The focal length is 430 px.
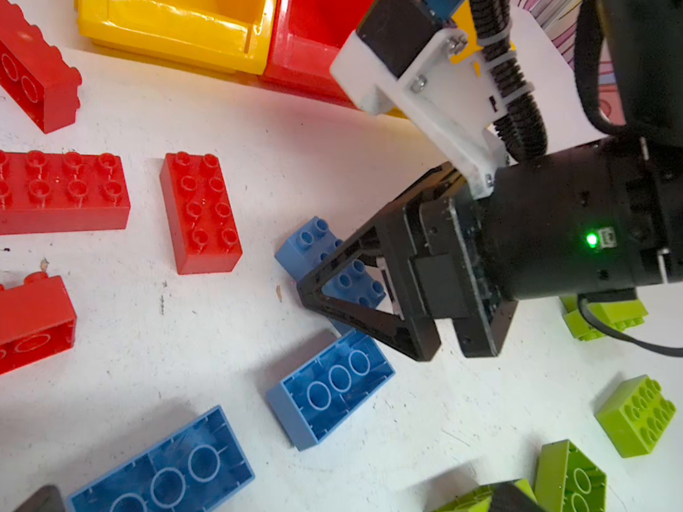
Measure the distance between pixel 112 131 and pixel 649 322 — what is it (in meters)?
0.508

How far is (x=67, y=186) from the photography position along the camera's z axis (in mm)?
192

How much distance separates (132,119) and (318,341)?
17.1cm

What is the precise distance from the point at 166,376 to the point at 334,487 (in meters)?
0.098

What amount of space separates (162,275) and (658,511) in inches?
14.64

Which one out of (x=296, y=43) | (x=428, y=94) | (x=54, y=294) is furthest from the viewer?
(x=296, y=43)

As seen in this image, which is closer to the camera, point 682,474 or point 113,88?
point 113,88

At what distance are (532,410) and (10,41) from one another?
379mm

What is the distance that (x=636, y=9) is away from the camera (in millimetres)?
130

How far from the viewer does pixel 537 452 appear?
1.001ft

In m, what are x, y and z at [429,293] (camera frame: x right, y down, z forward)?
(0.036, 0.015, 0.193)

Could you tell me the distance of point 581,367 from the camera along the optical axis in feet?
1.241

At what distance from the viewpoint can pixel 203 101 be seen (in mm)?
296

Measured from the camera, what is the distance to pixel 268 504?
19.5 centimetres

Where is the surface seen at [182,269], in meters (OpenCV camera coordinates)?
(-0.084, 0.007, 0.220)

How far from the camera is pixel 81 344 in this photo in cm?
18.1

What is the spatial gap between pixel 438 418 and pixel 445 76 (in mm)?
182

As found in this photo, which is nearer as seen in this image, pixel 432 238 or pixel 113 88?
pixel 432 238

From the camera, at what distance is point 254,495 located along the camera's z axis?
193 mm

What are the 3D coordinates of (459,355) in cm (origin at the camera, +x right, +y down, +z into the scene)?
(7.7, 6.3, 31.0)

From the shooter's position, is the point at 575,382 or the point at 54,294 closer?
the point at 54,294

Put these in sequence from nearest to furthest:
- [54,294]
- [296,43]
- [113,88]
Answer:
[54,294] → [113,88] → [296,43]

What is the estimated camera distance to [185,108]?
284mm
